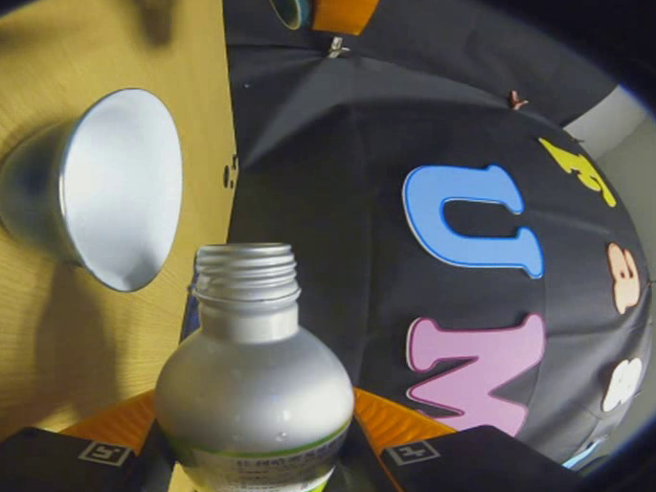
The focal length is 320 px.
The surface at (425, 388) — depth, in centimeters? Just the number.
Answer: 47.2
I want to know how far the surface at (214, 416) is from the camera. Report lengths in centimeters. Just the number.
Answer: 7.1
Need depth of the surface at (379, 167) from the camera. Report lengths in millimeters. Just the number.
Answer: 708
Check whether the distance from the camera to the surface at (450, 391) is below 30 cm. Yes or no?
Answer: no
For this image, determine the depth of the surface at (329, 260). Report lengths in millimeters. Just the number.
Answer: 642
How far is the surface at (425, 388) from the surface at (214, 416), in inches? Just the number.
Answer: 19.6
